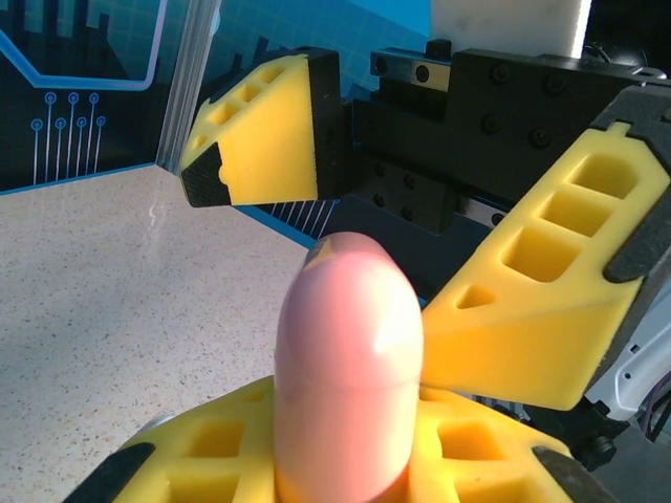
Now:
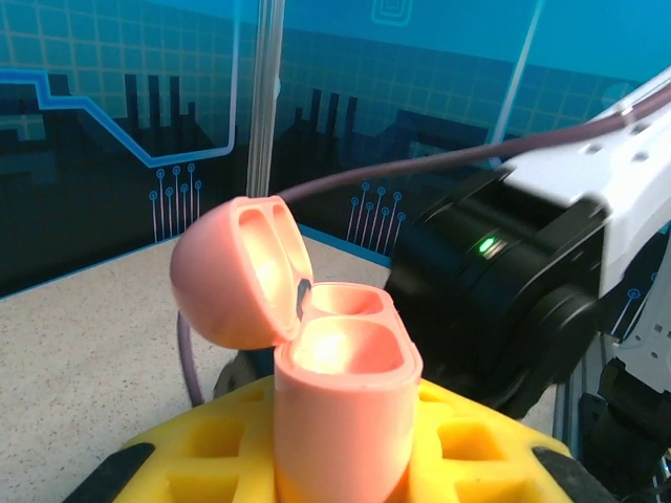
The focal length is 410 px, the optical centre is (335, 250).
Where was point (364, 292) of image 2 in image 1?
moved
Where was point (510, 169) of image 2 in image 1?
moved
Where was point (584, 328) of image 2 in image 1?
moved
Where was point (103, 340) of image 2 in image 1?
out of view
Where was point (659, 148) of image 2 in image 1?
out of view
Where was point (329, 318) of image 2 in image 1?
moved
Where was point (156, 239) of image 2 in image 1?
[35, 181]
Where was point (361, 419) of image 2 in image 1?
moved
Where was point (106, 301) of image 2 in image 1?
out of view
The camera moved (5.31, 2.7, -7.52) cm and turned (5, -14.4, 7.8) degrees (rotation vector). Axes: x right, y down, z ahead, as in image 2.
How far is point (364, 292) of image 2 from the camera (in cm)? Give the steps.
In image 1: it moved, so can't triangulate
Estimated depth ≈ 9.5 cm
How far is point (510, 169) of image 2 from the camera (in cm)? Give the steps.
In image 1: it moved, so can't triangulate
Estimated depth ≈ 19.3 cm
